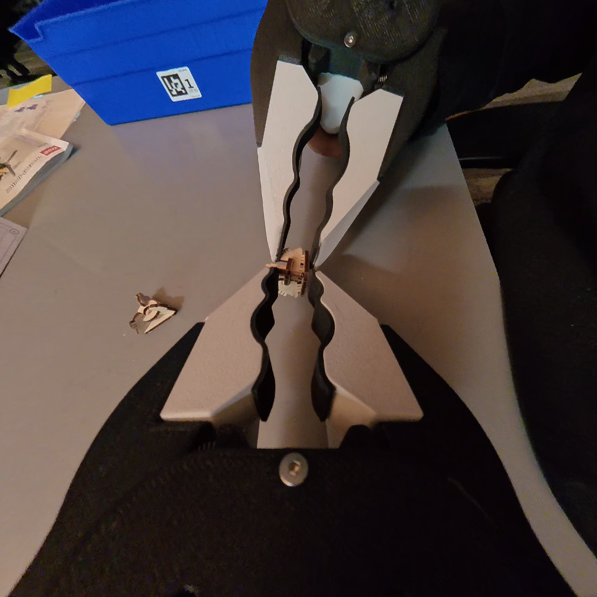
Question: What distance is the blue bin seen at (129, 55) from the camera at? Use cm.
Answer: 26.7 centimeters

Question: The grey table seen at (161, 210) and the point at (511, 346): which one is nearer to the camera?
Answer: the point at (511, 346)

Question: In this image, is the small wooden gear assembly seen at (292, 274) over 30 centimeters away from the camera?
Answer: no

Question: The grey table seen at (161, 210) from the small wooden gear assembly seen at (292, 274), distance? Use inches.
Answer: 7.5 inches

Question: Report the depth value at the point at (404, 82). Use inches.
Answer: 5.0 inches

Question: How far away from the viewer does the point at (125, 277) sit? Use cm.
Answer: 22.5 centimeters

